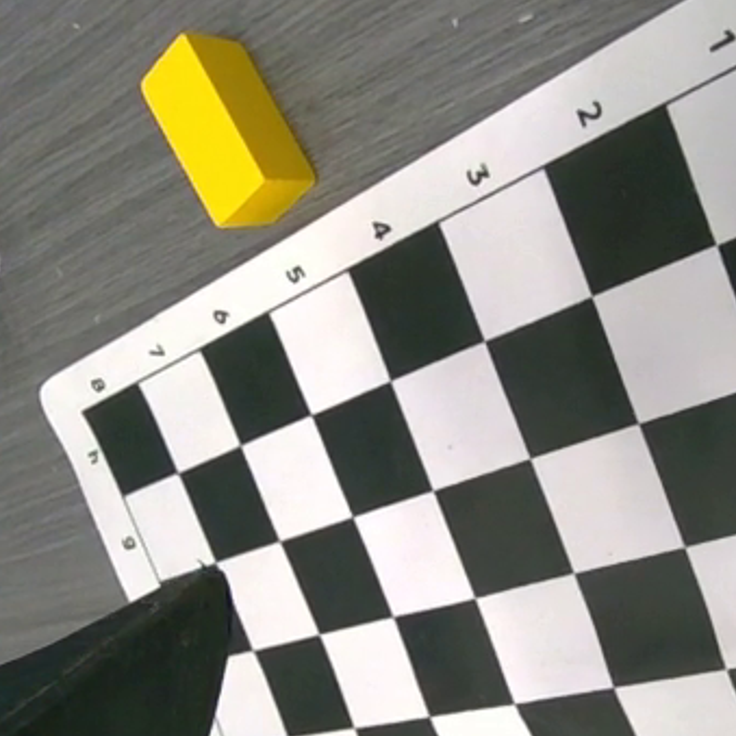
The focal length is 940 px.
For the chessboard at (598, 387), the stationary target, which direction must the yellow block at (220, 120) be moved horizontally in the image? Right
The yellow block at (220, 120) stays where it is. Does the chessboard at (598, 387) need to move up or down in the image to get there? Up
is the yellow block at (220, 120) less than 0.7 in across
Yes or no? No
